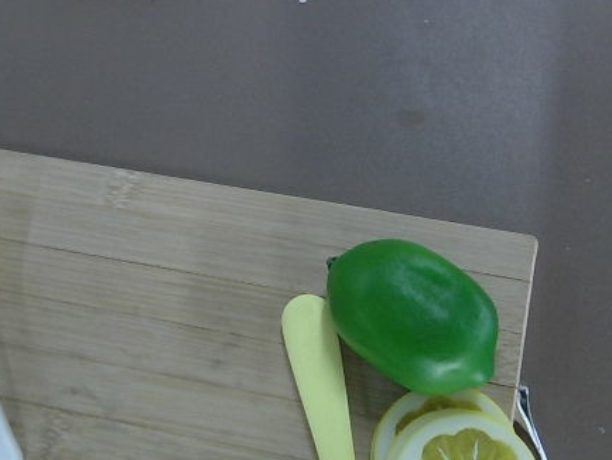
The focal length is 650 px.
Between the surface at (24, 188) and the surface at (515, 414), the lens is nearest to the surface at (515, 414).
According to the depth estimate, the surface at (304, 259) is twenty-eight centimetres from the camera.
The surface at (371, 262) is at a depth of twenty-four centimetres.
